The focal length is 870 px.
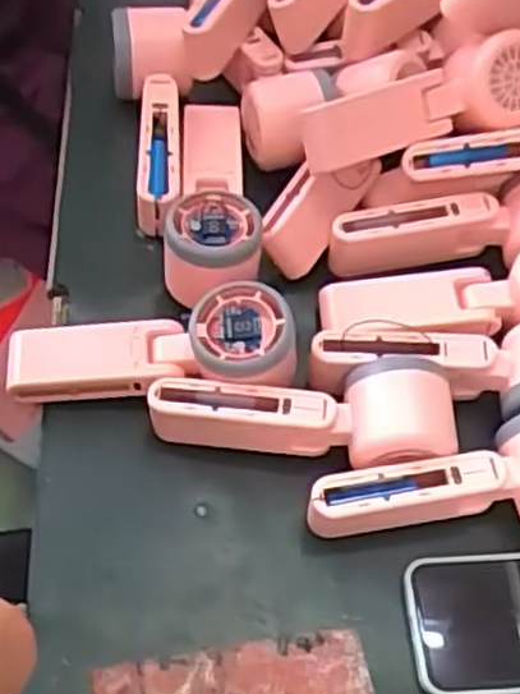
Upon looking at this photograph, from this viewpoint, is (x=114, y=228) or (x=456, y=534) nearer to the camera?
(x=456, y=534)

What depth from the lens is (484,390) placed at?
51.6 cm

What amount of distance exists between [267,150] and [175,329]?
0.158 m

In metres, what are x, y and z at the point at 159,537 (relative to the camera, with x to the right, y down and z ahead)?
(-0.056, 0.106, 0.475)

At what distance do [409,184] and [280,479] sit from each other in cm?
20.4

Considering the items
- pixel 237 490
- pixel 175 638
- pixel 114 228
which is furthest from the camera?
pixel 114 228

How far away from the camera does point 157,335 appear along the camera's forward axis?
0.507 m

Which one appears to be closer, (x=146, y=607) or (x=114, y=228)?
(x=146, y=607)

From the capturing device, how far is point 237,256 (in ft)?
1.698

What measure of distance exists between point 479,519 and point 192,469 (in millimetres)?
163

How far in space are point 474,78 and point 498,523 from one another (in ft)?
0.891

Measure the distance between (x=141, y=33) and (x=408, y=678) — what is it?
43.8 centimetres

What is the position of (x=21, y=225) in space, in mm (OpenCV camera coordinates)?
(-258, -129, 939)

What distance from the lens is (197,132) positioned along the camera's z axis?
2.082ft

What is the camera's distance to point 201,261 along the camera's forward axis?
1.665 ft

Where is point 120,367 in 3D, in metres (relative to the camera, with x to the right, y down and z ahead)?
(-0.080, 0.012, 0.497)

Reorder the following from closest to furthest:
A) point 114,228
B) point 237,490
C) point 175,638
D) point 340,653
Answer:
point 340,653 → point 175,638 → point 237,490 → point 114,228

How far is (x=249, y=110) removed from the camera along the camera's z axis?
59.6cm

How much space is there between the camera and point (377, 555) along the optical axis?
47.3cm

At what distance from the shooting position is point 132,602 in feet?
1.496

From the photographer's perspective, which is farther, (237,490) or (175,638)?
(237,490)

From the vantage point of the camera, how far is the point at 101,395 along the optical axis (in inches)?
19.86

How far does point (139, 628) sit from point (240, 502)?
90 mm
